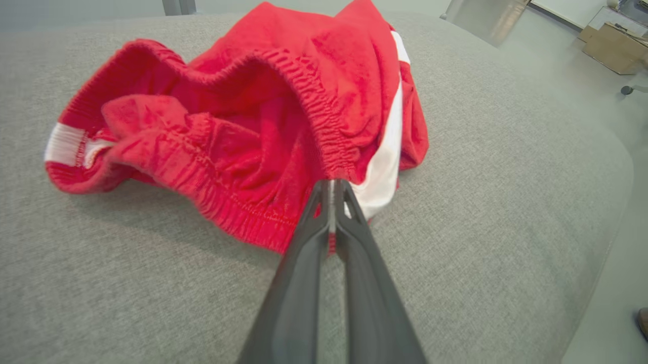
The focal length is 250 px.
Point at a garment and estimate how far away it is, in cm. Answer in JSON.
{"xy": [286, 111], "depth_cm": 12.1}
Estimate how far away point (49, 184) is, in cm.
12.3
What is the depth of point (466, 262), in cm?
15.7
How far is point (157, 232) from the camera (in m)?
0.122
